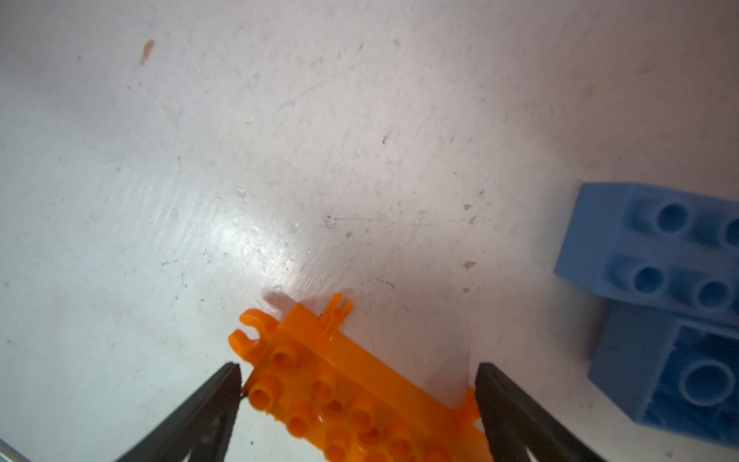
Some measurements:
1. the 3d offset from hand to the studs-up blue brick at 650,249 in hand frame
In inches, please.
3 inches to the right, 2 inches up, 0 inches forward
